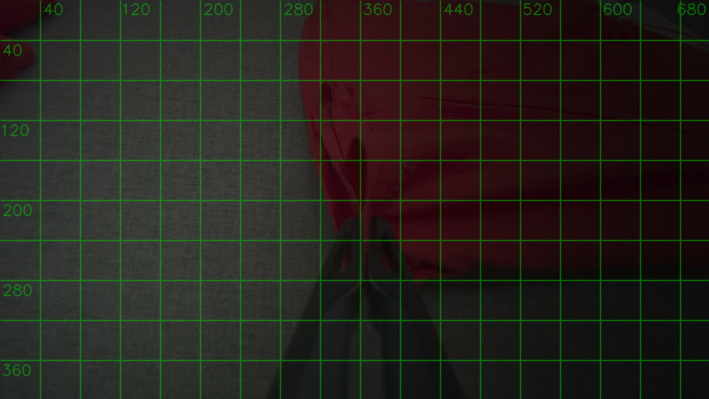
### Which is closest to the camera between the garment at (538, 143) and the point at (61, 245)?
point at (61, 245)

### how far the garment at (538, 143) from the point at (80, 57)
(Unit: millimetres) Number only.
229

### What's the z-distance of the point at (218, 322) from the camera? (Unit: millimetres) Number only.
108

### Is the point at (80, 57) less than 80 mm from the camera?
no

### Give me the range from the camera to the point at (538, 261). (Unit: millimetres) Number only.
135

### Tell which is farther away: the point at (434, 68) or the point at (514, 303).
point at (434, 68)

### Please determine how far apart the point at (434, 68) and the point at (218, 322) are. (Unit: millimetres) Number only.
174

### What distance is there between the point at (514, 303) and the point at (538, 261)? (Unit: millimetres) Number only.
21

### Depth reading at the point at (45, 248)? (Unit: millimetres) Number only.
112

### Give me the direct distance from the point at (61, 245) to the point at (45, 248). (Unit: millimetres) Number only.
5

